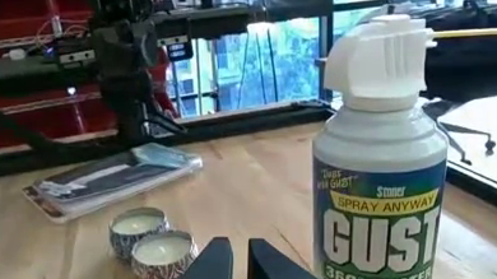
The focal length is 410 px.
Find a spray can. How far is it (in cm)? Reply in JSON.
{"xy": [381, 143], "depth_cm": 18.9}
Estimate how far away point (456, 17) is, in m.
1.10
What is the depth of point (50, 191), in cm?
58.0
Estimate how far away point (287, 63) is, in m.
3.49
